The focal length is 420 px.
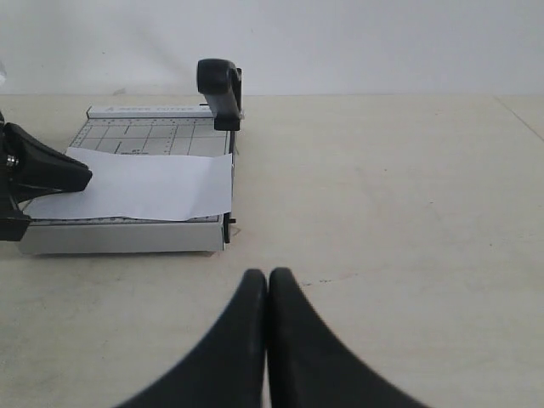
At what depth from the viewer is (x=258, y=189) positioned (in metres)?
0.465

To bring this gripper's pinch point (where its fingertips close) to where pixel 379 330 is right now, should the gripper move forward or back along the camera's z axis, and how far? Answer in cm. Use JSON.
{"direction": "forward", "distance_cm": 20.0}

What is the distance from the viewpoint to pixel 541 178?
481mm

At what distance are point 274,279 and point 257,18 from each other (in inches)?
22.08

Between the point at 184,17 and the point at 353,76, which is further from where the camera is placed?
the point at 353,76

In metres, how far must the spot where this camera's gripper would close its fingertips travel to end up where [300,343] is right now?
0.042

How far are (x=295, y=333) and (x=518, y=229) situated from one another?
1.335ft

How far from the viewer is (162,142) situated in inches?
18.67

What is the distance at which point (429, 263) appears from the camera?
37.5 centimetres

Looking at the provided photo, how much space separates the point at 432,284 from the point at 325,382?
323 millimetres

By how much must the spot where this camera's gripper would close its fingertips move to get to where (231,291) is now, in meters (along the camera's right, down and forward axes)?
(-0.030, 0.058, 0.229)

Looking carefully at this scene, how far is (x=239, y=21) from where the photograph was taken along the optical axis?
0.610 meters

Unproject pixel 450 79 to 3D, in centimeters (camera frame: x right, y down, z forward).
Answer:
(28.5, -15.7, 66.1)

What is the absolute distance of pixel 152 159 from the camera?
17.41 inches

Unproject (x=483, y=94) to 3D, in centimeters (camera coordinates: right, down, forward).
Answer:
(33.9, -13.5, 66.7)

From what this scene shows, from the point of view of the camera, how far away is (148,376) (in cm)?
29.0

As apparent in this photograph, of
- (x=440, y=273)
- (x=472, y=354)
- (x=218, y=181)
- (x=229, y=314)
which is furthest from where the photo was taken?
(x=218, y=181)

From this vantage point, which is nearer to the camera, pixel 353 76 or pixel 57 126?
pixel 57 126

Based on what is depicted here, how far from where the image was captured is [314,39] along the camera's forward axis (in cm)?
62.5

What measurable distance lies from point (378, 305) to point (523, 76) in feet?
1.687

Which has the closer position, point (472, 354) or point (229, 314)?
point (229, 314)

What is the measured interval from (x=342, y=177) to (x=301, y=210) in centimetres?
7.9

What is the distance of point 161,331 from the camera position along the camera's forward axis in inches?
12.53

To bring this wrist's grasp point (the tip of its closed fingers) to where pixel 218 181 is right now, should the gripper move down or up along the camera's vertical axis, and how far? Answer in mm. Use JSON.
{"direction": "up", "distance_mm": 33}

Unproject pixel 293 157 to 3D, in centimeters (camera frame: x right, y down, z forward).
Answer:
(3.2, -2.8, 52.0)

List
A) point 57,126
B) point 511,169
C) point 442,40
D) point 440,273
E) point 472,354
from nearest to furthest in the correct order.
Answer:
point 472,354
point 440,273
point 511,169
point 57,126
point 442,40

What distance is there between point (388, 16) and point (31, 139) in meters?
0.489
